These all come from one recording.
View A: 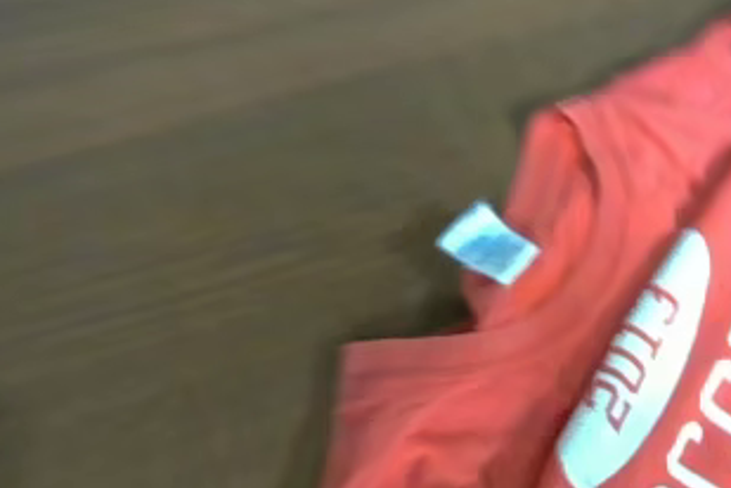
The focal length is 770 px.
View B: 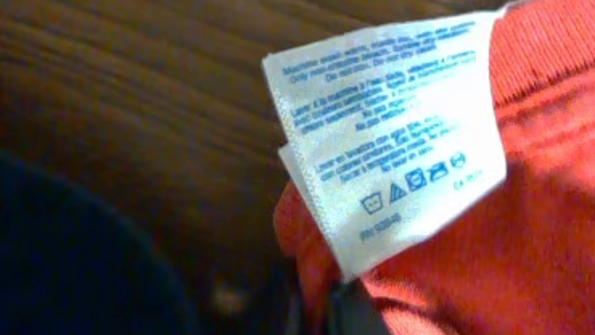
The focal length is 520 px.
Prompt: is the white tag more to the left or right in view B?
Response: right

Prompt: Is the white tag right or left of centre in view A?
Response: right

